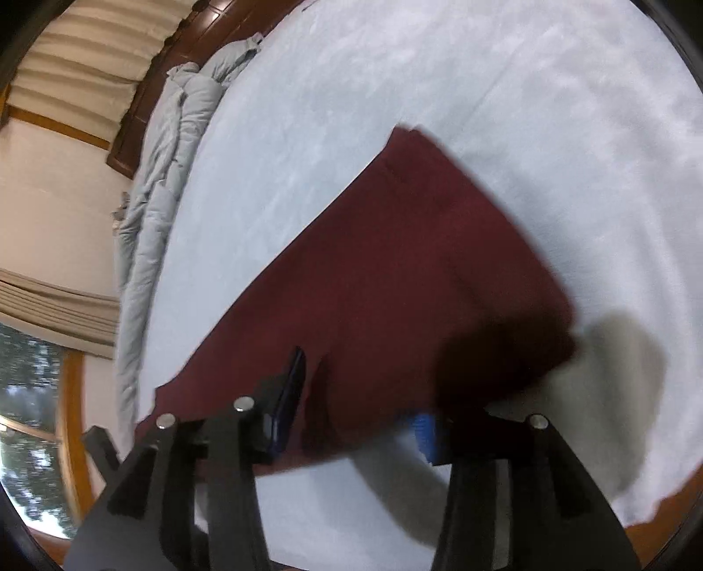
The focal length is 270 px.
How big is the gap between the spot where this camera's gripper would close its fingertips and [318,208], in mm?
108

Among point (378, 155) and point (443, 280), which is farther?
point (378, 155)

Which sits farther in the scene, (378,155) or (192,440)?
(378,155)

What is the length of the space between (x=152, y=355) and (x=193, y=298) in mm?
420

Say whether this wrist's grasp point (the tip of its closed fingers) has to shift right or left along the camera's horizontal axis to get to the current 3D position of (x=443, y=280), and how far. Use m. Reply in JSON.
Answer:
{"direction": "right", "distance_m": 0.035}

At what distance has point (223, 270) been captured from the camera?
11.60 inches

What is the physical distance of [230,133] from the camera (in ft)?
1.738

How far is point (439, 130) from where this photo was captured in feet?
0.404

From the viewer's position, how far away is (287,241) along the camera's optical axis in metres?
0.197

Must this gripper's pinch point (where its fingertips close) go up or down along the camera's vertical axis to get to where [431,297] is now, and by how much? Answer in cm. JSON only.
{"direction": "up", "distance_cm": 3.3}

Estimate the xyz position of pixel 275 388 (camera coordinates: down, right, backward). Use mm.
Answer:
(33, -26, -84)

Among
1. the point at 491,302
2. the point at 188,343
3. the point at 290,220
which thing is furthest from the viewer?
the point at 188,343

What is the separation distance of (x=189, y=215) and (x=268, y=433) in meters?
0.696

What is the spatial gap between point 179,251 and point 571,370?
726mm

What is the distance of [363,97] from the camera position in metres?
0.174

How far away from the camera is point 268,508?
15.6 cm

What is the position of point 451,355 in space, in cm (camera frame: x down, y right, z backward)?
(2.5, 3.7, -9.6)

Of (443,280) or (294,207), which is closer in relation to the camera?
(443,280)

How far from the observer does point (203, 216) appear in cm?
46.0

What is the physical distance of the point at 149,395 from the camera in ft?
1.826

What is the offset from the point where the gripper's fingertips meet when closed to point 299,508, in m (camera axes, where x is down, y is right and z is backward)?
(0.112, -0.038, -0.007)

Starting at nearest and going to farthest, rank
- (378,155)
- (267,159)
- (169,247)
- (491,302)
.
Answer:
(491,302), (378,155), (267,159), (169,247)

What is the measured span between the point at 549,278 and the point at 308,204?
0.162m

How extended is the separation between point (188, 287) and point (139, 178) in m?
0.945

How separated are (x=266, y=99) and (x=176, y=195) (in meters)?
0.664

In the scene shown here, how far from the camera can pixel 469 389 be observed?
0.089 meters

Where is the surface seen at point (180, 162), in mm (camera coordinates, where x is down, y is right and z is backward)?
(-501, -676, -811)
